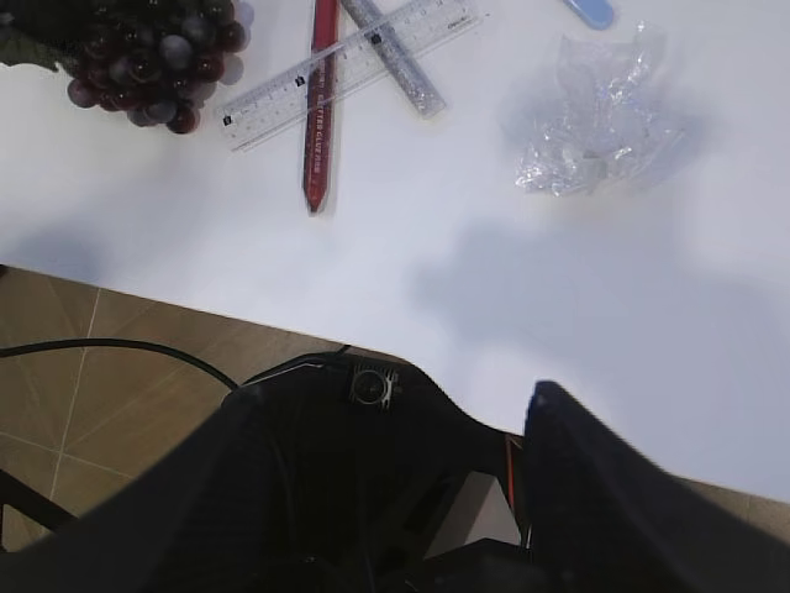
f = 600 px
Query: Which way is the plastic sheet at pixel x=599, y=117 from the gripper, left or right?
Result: Right
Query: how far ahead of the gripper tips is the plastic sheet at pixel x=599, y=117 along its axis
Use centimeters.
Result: About 19.1 centimeters
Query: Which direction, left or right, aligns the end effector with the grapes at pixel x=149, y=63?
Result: Left
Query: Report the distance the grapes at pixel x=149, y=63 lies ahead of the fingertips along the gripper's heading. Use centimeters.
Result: About 26.0 centimeters
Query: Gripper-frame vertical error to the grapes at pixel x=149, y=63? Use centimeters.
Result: 3.9 centimeters up
